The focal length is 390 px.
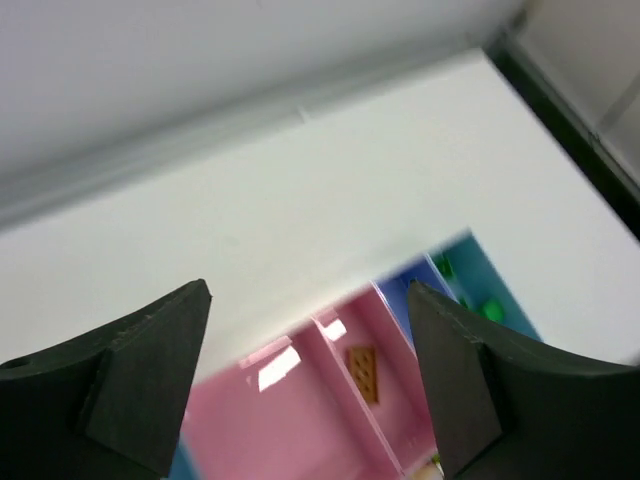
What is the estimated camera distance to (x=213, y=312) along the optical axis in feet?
1.42

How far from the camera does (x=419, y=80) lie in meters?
0.66

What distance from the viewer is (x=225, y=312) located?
1.434ft

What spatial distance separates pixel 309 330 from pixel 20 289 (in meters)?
0.30

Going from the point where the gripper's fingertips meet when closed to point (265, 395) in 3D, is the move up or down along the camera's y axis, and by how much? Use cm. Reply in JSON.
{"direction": "down", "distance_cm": 14.6}

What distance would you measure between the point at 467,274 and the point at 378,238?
0.404 feet

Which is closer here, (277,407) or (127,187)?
(277,407)

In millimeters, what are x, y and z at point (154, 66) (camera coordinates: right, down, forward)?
(-187, -192, 429)

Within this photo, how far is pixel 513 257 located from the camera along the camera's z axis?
22.39 inches

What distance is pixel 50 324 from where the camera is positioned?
0.39 meters

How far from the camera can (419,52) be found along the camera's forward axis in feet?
2.32

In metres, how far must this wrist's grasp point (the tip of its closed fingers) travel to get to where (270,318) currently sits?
0.31

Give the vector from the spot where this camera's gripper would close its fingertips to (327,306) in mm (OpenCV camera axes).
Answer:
(11, 60, 318)

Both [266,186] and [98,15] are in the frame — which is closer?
[98,15]

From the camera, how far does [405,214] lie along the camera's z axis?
0.55m

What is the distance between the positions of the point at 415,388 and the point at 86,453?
40.2 cm

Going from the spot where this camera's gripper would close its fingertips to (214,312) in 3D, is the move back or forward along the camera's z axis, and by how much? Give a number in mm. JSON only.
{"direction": "forward", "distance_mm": 285}

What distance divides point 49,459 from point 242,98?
55.0cm

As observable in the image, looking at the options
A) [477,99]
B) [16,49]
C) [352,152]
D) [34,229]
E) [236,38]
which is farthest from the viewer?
[477,99]

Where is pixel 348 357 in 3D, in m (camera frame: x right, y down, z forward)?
(0.028, 0.134, 0.448)

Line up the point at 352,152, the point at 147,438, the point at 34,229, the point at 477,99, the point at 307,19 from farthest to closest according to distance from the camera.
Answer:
the point at 477,99, the point at 352,152, the point at 307,19, the point at 34,229, the point at 147,438

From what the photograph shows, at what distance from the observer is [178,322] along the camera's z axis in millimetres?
119

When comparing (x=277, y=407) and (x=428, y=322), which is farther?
(x=277, y=407)

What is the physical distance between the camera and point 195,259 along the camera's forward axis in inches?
17.73

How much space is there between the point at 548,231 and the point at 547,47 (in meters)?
0.48

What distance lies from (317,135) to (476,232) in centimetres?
27.0

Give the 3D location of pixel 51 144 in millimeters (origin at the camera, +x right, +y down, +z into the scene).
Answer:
(-308, -108, 439)
